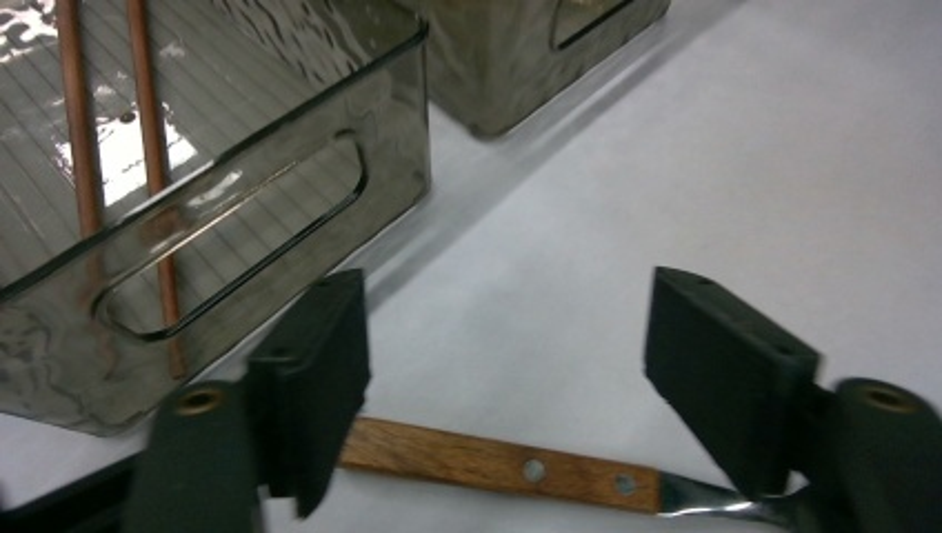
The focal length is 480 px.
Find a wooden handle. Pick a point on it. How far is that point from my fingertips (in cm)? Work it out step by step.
Where the fingertips would meet: at (511, 299), depth ≈ 11.4 cm
Wooden handle: at (394, 449), depth ≈ 14.8 cm
Ahead = object depth − fingertip depth = 14.8 − 11.4 = 3.4 cm
Right of the fingertips ≈ -3.3 cm
Down from the fingertips ≈ 4.9 cm
Distance = √(ahead² + right² + down²) = √(3.4² + (-3.3)² + 4.9²) = 6.8 cm
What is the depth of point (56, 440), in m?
0.156
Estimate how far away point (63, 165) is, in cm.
20.8
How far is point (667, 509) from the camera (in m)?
0.142
